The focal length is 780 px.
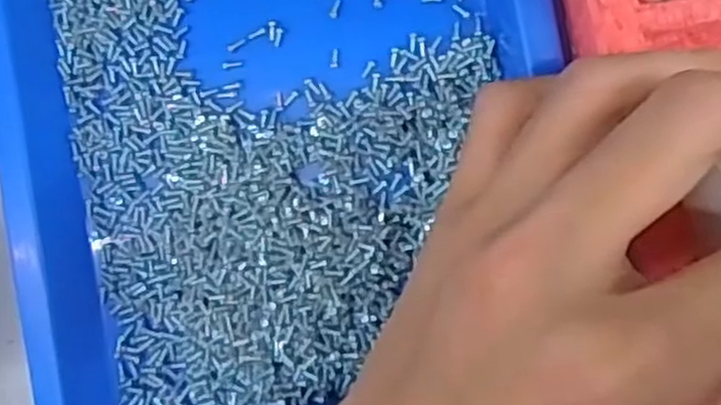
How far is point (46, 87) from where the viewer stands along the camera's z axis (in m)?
0.25

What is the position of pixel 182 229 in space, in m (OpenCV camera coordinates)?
(-0.060, 0.009, 0.257)

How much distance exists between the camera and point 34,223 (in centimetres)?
24.1

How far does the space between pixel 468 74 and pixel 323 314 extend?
0.292ft

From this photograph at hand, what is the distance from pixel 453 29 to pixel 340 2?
37mm

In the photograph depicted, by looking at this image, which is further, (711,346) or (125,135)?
(125,135)

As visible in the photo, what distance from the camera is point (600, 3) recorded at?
204mm

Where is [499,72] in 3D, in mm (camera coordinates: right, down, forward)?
(43, -41, 246)

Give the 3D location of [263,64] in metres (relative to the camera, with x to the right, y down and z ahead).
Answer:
(-0.032, -0.046, 0.253)

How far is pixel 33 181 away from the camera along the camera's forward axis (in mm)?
241

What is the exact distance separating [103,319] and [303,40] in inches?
4.53

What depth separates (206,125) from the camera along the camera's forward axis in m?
0.25

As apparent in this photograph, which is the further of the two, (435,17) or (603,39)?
(435,17)

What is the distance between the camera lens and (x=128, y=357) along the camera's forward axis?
26.4 cm

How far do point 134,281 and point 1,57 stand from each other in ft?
0.28

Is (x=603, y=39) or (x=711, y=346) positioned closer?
(x=711, y=346)

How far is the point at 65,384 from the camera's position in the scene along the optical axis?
0.806 ft

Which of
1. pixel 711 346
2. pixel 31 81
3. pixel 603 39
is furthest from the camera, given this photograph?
pixel 31 81

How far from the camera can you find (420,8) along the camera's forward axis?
0.25 metres

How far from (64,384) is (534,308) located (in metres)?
0.16

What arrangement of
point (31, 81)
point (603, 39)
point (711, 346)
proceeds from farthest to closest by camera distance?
point (31, 81) > point (603, 39) > point (711, 346)

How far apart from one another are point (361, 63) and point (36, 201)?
0.11m

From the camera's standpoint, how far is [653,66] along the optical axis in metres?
0.17
